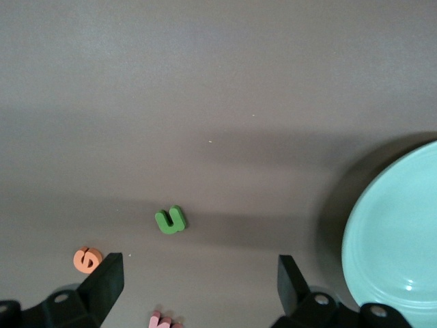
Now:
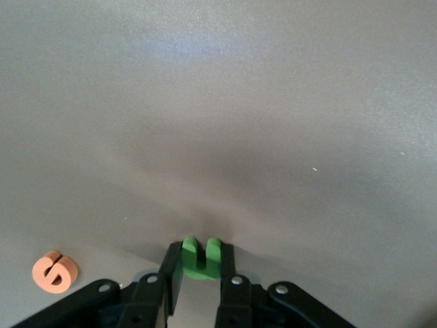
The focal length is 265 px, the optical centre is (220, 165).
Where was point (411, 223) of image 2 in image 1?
[281, 155]
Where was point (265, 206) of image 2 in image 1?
[194, 174]
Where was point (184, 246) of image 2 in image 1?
[156, 216]
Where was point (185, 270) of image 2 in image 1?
[162, 230]
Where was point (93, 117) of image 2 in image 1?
[80, 156]
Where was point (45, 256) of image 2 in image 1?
[79, 250]
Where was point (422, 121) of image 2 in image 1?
[257, 96]
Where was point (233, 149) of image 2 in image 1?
[162, 147]
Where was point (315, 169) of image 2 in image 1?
[211, 143]
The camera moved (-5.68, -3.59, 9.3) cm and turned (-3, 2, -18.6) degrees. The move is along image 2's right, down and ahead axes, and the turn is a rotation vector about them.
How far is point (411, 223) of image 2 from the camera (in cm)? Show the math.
In image 1: (281, 155)
Lens distortion: small
With the camera's turn undone = (281, 155) rotated by (3, -2, 18.6) degrees = (274, 160)
Parallax in x = 274 - 411 = -137 px
Pixels from centre = 274 - 220 = 54 px
Depth = (focal length * move right - pixels from centre * move ahead) / parallax = (265 * (-5.68) - 54 * 9.3) / (-137) = (-1505.2 - 502.2) / (-137) = -2007.4 / (-137) = 14.7 cm
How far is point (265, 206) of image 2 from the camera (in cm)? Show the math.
In image 1: (194, 174)
Lens distortion: small
With the camera's turn undone = (194, 174) rotated by (3, -2, 18.6) degrees = (185, 150)
Parallax in x = 185 - 265 = -80 px
Pixels from centre = 185 - 220 = -35 px
Depth = (focal length * move right - pixels from centre * move ahead) / parallax = (265 * (-5.68) - (-35) * 9.3) / (-80) = (-1505.2 - (-325.5)) / (-80) = -1179.7 / (-80) = 14.7 cm
